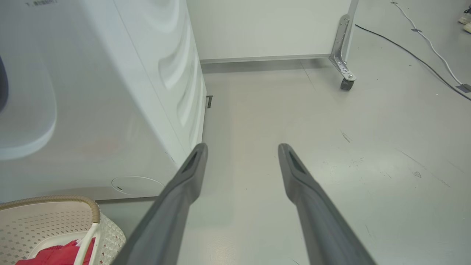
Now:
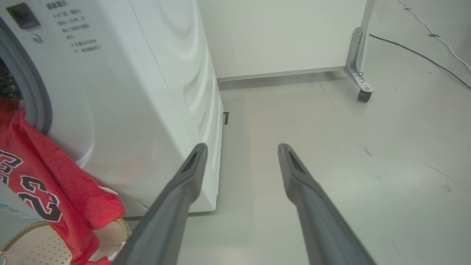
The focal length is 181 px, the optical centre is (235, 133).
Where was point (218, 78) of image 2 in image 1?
[202, 60]
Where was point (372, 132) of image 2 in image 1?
[352, 120]
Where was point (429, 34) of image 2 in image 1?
[412, 28]
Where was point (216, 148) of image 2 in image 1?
[196, 131]
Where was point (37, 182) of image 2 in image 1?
out of view
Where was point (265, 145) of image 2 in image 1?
[247, 130]
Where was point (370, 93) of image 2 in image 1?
[352, 82]
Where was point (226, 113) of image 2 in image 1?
[209, 97]
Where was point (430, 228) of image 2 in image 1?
[401, 211]
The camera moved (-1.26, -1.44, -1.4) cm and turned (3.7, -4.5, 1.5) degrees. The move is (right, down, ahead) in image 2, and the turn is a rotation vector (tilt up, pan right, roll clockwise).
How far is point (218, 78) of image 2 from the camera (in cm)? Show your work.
In image 1: (202, 60)
Lens distortion: small
Corrected for the turn = (202, 60) rotated by (-3.7, 4.5, -1.5) degrees = (215, 75)
Disparity in x = 215 - 218 = -3 px, too small to triangulate
Depth ~ 86.5 cm
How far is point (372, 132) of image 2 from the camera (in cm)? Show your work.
In image 1: (352, 120)
Lens distortion: small
Corrected for the turn = (352, 120) rotated by (-3.7, 4.5, -1.5) degrees = (373, 128)
Disparity in y = 128 - 132 = -4 px, too small to triangulate
Depth ~ 61.2 cm
